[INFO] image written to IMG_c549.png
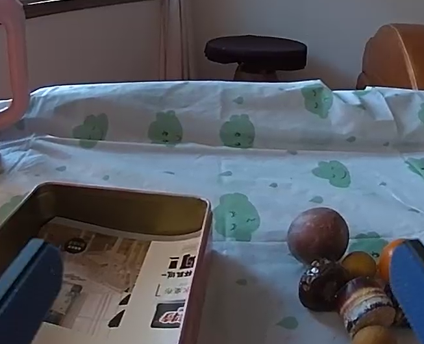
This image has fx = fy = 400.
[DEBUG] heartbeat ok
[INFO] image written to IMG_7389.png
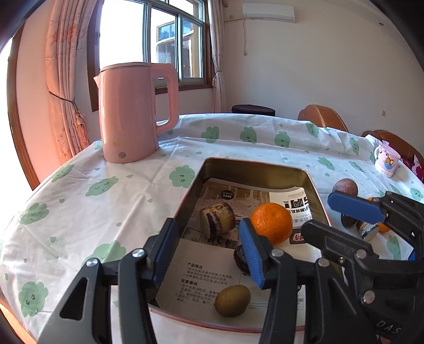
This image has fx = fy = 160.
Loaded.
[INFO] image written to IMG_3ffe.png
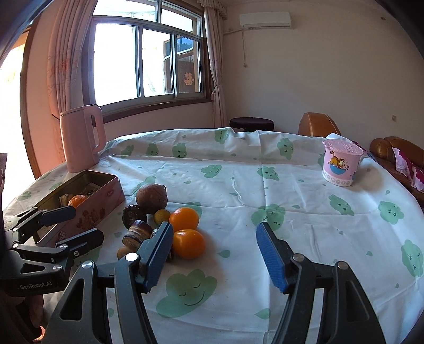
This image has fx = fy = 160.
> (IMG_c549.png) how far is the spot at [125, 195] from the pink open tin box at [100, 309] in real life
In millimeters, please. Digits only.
99
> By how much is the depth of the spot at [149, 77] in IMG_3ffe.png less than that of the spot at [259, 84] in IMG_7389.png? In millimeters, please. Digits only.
705
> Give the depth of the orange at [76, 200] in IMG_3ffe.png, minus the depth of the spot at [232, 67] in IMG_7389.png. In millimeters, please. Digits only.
-1838
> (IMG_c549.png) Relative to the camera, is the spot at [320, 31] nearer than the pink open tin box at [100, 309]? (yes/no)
no
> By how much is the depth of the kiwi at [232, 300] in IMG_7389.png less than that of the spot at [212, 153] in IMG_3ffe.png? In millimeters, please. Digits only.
322
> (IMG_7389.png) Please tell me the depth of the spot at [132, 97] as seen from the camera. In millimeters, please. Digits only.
266
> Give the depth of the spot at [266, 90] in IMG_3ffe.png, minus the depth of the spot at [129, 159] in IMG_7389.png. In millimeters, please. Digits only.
1734
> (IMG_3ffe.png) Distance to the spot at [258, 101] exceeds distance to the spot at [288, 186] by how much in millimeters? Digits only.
1897
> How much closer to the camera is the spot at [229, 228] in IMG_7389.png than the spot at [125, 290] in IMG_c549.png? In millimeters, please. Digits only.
115
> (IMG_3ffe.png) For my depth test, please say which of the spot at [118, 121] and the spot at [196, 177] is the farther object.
spot at [118, 121]
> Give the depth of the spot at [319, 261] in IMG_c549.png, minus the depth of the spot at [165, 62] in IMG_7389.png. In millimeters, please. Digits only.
-1046
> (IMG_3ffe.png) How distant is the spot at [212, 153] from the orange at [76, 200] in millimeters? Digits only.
332
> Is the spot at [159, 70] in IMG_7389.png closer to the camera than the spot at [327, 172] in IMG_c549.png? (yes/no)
yes
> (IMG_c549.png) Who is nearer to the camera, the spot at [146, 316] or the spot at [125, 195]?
spot at [146, 316]
